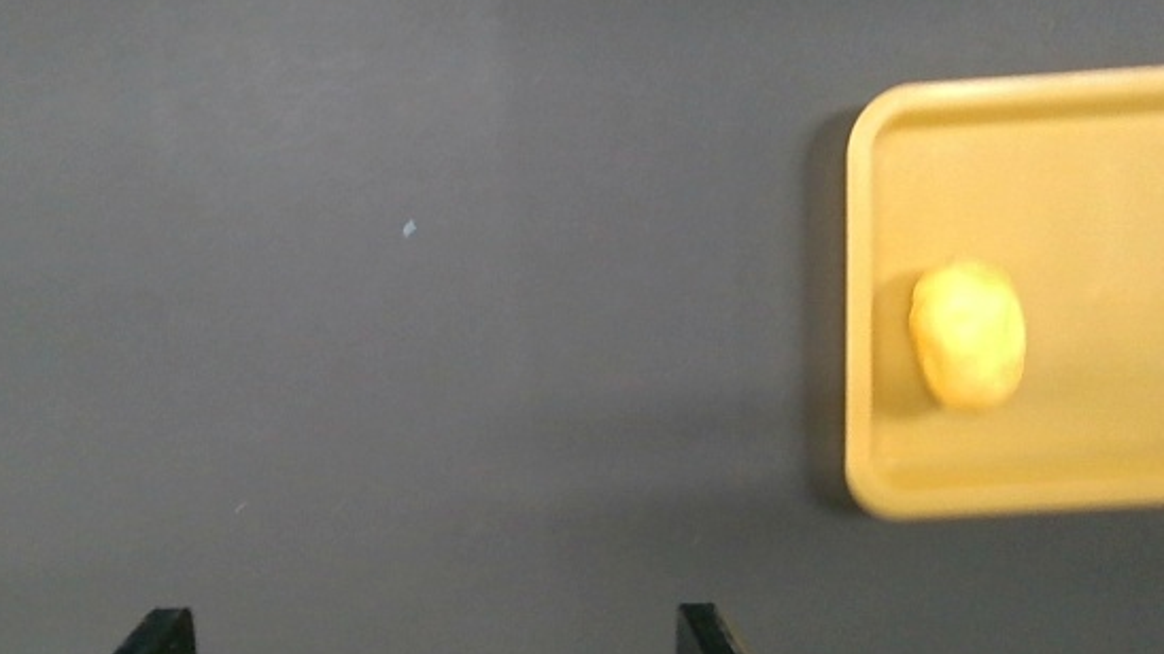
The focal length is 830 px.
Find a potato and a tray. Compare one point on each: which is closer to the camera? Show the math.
Potato: at (967, 332), depth: about 46.9 cm
Tray: at (888, 468), depth: about 53.9 cm
Depths: 46.9 < 53.9
Closer: potato
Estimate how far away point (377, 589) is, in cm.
56.9
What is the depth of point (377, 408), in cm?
54.9
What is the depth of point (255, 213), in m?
0.530
